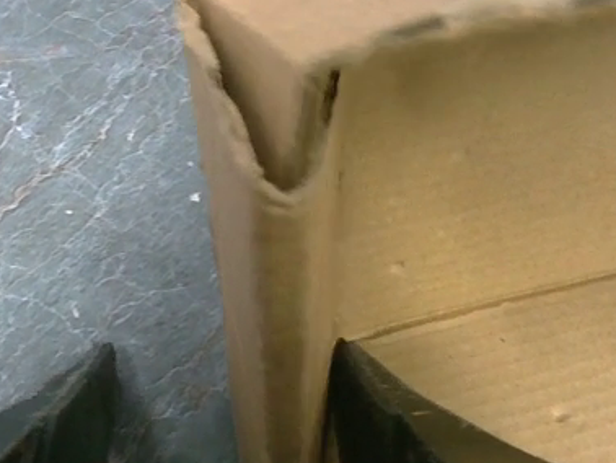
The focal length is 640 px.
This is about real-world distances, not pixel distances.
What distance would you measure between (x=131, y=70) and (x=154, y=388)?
9.8 cm

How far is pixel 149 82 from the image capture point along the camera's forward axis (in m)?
0.189

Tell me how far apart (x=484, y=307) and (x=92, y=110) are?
4.73 inches

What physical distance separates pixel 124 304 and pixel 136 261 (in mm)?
12

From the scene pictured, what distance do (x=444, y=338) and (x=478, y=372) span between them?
1.1 cm

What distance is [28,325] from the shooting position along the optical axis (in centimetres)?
14.9

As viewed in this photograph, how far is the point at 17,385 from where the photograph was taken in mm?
142

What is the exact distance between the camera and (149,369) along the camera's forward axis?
0.149 meters

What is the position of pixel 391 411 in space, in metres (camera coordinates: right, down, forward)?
(0.013, 0.029, 0.102)

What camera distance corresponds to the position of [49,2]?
0.655 feet

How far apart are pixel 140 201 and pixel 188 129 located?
2.7cm

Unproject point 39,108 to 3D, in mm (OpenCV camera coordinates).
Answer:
(-77, -36, 180)

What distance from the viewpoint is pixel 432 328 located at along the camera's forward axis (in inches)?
6.15

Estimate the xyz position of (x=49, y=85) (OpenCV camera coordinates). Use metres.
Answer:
(-0.076, -0.043, 0.184)

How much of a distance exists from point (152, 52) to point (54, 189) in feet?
0.179

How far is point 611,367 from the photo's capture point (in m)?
0.162

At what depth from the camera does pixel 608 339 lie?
0.539ft

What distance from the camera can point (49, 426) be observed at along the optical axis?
90 mm

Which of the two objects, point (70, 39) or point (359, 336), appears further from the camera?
point (70, 39)

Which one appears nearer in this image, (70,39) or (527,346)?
(527,346)
